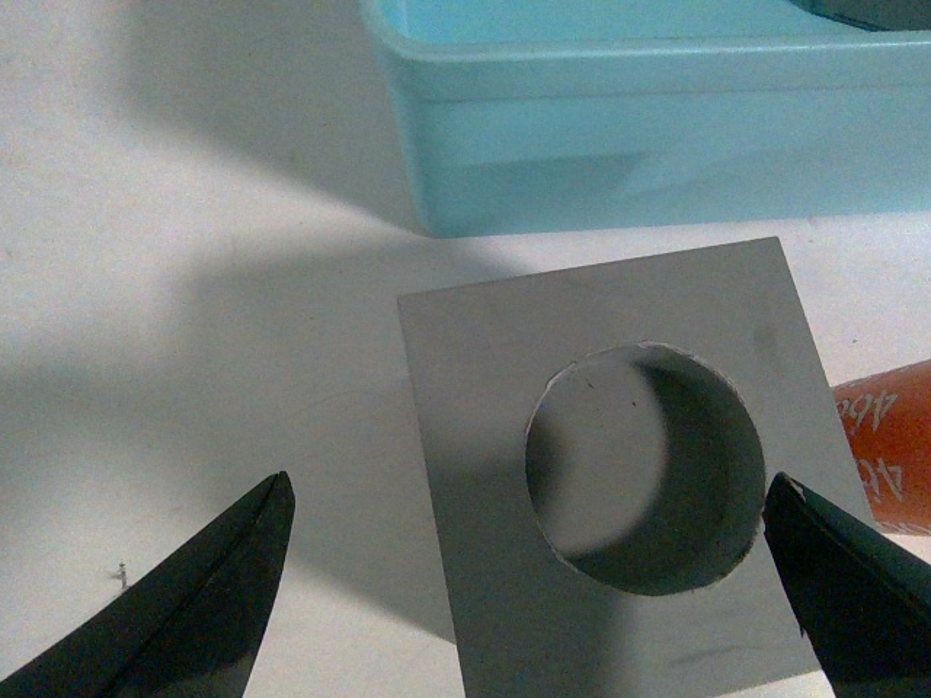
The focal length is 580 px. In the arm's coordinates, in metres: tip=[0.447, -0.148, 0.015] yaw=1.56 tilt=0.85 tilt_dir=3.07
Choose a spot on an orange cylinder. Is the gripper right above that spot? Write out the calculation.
Orange cylinder: at (883, 407)
Where the gripper would land: (504, 487)
Gap right in the picture ≈ 0.100 m
Gap up in the picture ≈ 0.024 m
Picture right, in the arm's axes = (cos(yaw), sin(yaw)) = (cos(1.56), sin(1.56)) = (0.011, 1.000)
Picture up, in the arm's axes = (-sin(yaw), cos(yaw)) = (-1.000, 0.011)
Move = gap right · picture right + gap up · picture up = 0.100 · (0.011, 1.000) + 0.024 · (-1.000, 0.011) = (-0.023, 0.100) m
Goal = tip + move = (0.447, -0.148) + (-0.023, 0.100) = (0.424, -0.048) m
Length of the move = √((-0.023)² + 0.100²) = 0.103 m
Lined up (within 0.02 m)? 0.103 ≥ 0.02, so no
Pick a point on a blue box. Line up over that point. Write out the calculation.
Blue box: at (554, 115)
Where the gripper would land: (504, 487)
Gap right in the picture ≈ 0.011 m
Gap up in the picture ≈ 0.085 m
Picture right, in the arm's axes = (cos(yaw), sin(yaw)) = (cos(1.56), sin(1.56)) = (0.011, 1.000)
Picture up, in the arm's axes = (-sin(yaw), cos(yaw)) = (-1.000, 0.011)
Move = gap right · picture right + gap up · picture up = 0.011 · (0.011, 1.000) + 0.085 · (-1.000, 0.011) = (-0.085, 0.012) m
Goal = tip + move = (0.447, -0.148) + (-0.085, 0.012) = (0.362, -0.136) m
Length of the move = √((-0.085)² + 0.012²) = 0.086 m
Already lined up (within 0.02 m)? 0.086 ≥ 0.02, so no
